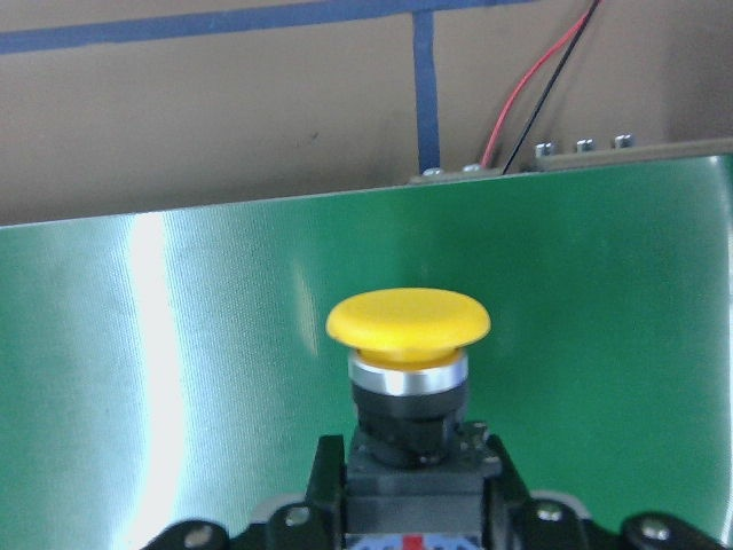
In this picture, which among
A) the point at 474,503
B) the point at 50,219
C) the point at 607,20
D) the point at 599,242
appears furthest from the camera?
the point at 50,219

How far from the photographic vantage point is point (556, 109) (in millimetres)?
255

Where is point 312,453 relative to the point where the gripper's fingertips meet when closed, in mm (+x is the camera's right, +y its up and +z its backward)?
(-34, -12, -48)

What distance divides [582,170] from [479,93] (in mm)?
86

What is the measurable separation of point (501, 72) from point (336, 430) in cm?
18.0

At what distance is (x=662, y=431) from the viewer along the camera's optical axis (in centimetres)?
20.3

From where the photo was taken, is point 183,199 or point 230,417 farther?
point 183,199

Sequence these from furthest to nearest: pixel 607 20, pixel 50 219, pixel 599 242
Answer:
pixel 50 219 → pixel 607 20 → pixel 599 242

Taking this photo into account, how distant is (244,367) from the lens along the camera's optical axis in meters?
0.21

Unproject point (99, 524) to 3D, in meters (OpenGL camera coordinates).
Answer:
(-0.109, -0.101, -0.214)

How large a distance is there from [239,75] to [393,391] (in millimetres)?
191

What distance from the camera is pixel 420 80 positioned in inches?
10.08

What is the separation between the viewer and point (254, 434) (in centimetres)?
20.9

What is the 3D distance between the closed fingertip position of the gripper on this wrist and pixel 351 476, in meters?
0.03

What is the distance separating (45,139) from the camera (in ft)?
0.87

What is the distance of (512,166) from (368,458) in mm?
173

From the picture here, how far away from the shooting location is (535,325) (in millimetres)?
200

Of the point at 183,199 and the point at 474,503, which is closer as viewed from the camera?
the point at 474,503

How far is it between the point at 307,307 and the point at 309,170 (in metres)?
0.09

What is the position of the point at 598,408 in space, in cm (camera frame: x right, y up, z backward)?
(8.7, -5.1, -20.3)

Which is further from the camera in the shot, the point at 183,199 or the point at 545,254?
the point at 183,199

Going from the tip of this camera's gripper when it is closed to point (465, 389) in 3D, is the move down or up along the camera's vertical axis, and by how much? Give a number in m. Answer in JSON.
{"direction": "up", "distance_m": 0.027}

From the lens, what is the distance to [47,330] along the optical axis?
207 millimetres

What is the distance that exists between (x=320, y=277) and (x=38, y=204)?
0.558 ft

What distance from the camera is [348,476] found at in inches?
5.20

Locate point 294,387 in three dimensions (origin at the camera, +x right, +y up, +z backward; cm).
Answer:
(-2.9, -4.4, -20.6)

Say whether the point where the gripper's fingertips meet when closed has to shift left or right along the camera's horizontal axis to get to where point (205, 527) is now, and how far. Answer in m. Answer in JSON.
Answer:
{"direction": "left", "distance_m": 0.044}
